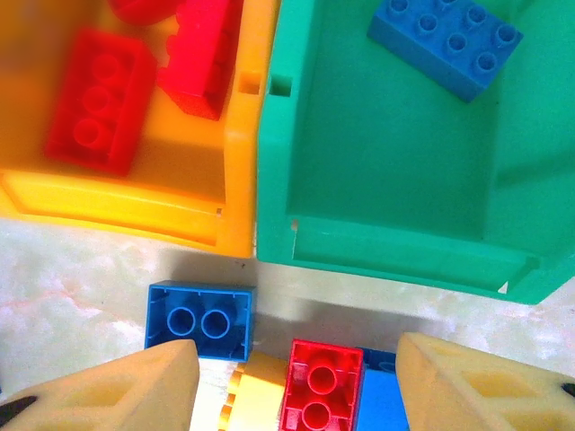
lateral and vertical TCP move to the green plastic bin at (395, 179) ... 52 mm to the right and 14 mm up
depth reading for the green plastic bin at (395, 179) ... 179 mm
